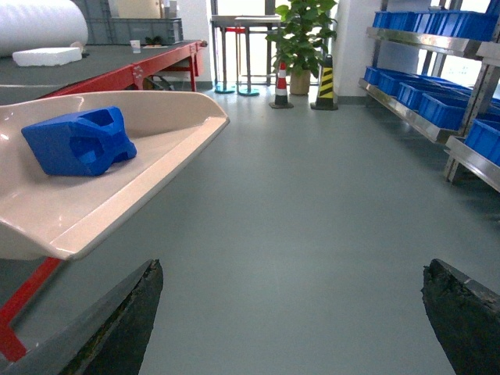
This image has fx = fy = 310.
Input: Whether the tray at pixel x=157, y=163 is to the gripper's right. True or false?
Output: False
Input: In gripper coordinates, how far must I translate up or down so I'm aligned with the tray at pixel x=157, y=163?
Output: 2.9 centimetres down
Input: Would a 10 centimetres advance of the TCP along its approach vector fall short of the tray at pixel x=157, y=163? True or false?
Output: True
